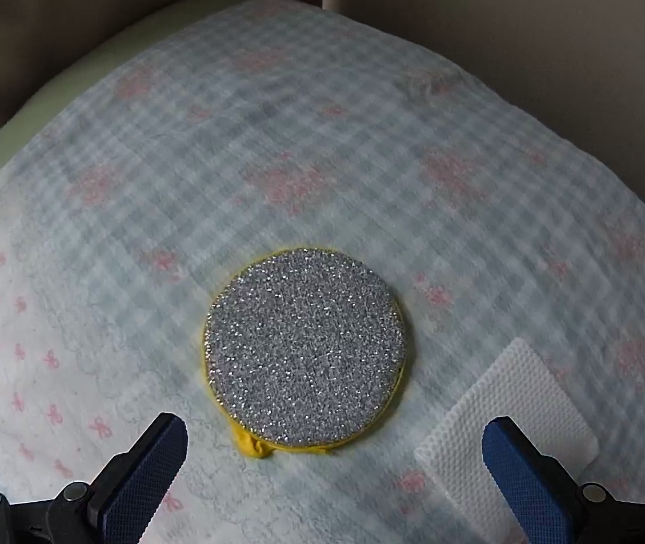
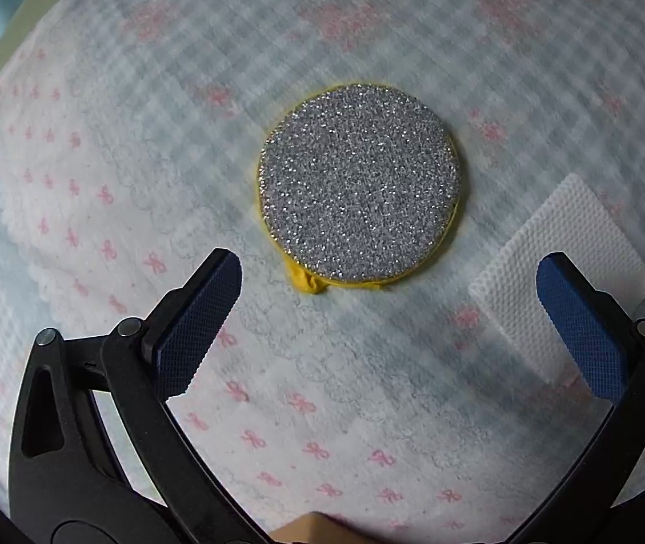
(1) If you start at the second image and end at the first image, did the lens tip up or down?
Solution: up
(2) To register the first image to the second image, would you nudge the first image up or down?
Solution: up
